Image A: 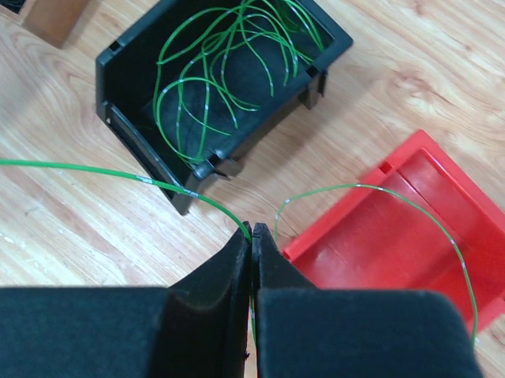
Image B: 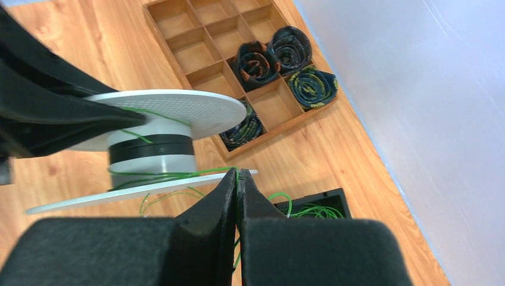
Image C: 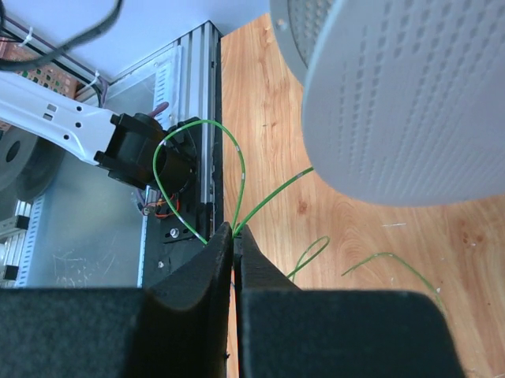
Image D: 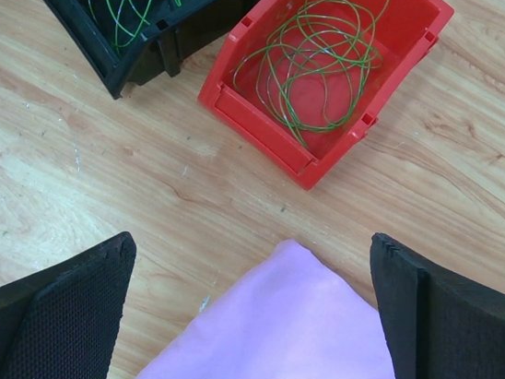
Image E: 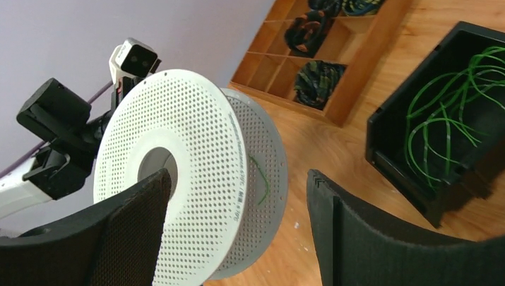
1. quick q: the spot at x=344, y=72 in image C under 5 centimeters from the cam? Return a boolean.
False
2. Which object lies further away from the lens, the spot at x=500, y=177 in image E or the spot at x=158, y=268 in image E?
spot at x=500, y=177 in image E
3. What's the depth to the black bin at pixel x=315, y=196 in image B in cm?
41.8
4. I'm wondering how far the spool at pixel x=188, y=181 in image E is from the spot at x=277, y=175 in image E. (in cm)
7.8
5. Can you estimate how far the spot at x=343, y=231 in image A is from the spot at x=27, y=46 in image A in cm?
35.8
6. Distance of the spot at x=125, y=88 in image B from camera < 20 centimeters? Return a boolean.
False
